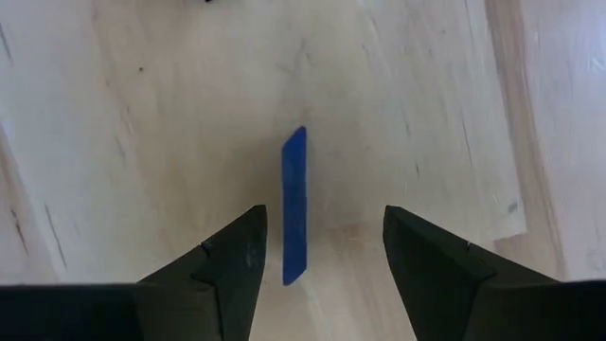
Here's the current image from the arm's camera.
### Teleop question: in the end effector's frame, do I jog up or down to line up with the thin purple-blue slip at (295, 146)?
up

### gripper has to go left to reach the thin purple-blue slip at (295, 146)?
yes

